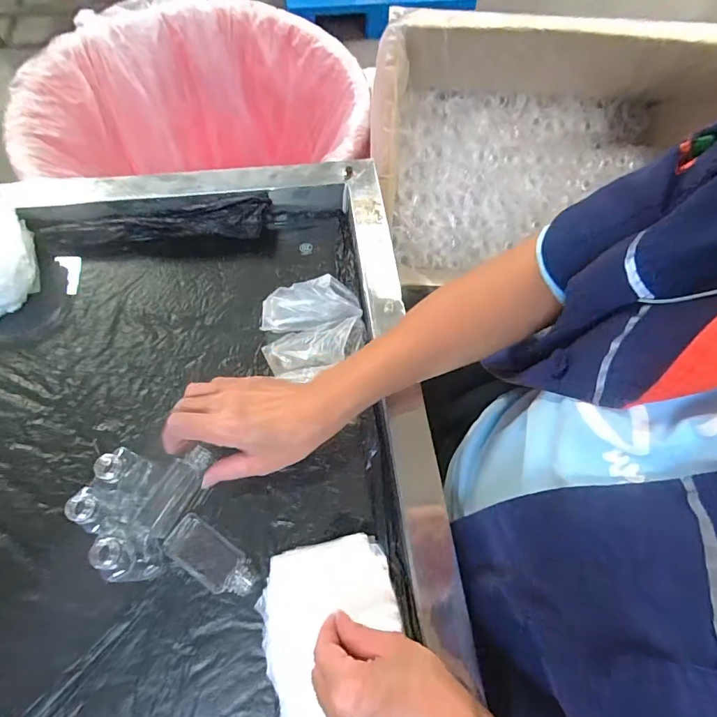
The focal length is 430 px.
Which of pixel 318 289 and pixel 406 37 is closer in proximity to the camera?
pixel 318 289

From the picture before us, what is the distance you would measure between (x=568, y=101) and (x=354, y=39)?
57.27 inches

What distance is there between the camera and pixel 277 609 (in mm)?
341

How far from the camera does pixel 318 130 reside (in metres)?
0.896

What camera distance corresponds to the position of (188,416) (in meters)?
0.323

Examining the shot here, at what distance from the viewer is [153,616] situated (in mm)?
352

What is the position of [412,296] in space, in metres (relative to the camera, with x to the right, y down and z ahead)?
(0.080, -0.092, 0.644)

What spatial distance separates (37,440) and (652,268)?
0.507 meters

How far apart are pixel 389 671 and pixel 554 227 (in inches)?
12.75

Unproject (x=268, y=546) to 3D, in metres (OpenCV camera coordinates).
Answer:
(-0.078, 0.162, 0.374)

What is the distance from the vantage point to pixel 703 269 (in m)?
0.210

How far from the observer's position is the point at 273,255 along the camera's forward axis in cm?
50.4

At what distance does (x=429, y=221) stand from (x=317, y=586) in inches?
23.77

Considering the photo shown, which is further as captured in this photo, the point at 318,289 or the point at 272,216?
the point at 272,216

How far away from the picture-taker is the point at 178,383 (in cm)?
43.5

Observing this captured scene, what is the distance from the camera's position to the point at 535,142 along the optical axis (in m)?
0.718

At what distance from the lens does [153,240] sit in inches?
19.55

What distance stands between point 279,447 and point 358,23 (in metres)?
2.066

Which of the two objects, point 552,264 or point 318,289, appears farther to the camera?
point 318,289

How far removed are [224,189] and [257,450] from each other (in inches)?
12.50

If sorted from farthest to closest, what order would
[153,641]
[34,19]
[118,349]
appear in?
[34,19], [118,349], [153,641]

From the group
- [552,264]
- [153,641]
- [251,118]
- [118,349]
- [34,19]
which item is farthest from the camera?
[34,19]

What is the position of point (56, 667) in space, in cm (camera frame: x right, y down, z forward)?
(-23.4, 24.0, 33.6)
